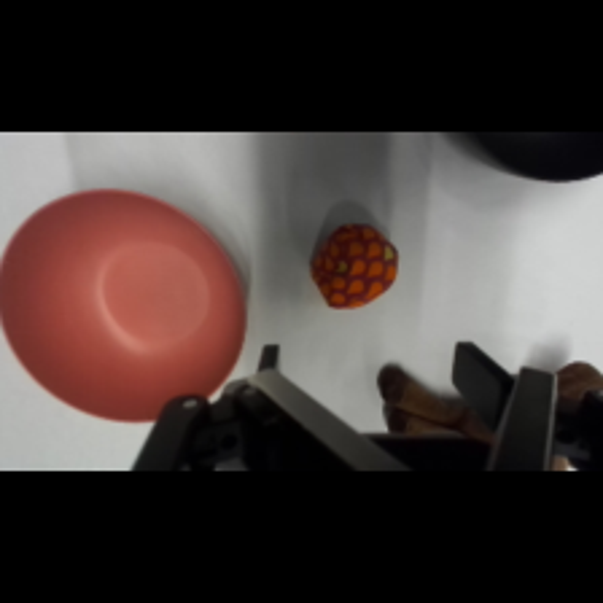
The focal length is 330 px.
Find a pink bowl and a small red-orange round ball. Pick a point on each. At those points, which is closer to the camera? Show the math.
Pink bowl: pixel (119, 302), depth ≈ 28.9 cm
Small red-orange round ball: pixel (356, 265), depth ≈ 24.3 cm
Comparison: 24.3 < 28.9
Answer: small red-orange round ball
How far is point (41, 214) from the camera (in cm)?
21.4
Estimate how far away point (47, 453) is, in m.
0.326
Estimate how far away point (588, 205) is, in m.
0.288
